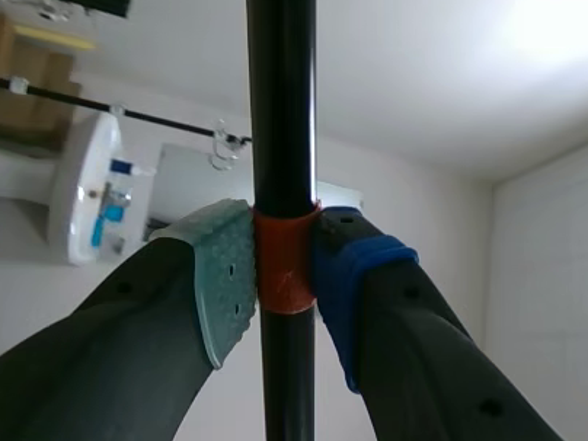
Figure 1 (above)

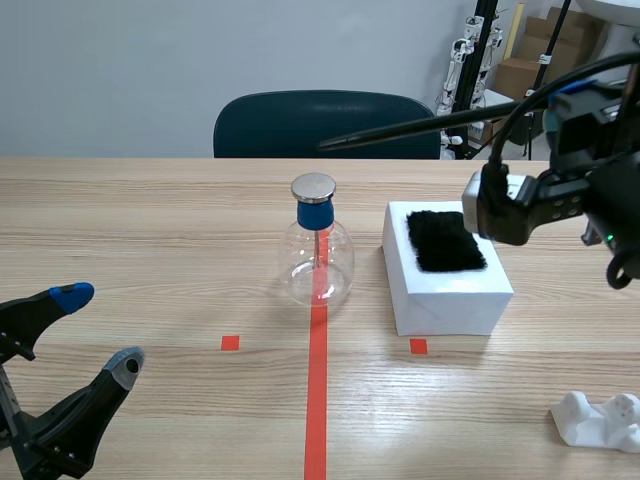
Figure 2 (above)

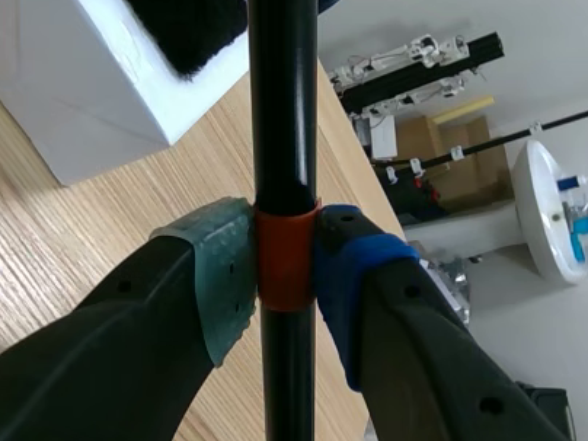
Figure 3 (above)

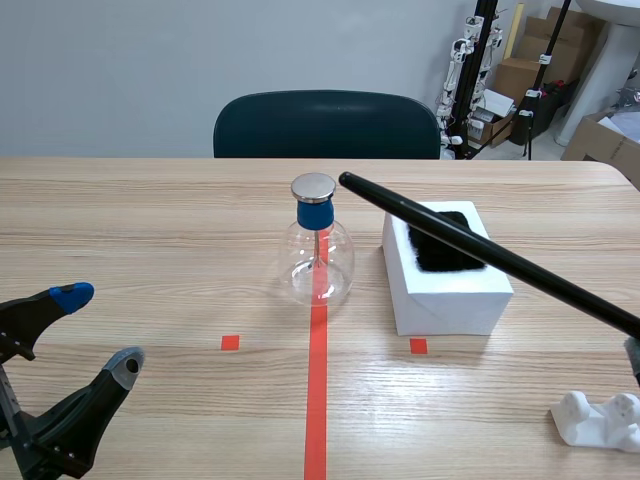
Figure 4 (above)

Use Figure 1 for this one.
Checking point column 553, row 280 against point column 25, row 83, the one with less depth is point column 25, row 83.
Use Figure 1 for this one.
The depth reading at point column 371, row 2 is 167 centimetres.
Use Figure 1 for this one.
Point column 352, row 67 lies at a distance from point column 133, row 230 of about 112 centimetres.
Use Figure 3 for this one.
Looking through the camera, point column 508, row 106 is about 243 centimetres away.
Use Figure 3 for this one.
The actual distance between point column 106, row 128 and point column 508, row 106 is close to 243 centimetres.
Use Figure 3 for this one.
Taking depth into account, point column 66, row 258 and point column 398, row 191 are 215 centimetres apart.
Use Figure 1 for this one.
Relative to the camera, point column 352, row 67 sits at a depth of 205 centimetres.
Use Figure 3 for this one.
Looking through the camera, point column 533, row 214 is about 209 centimetres away.
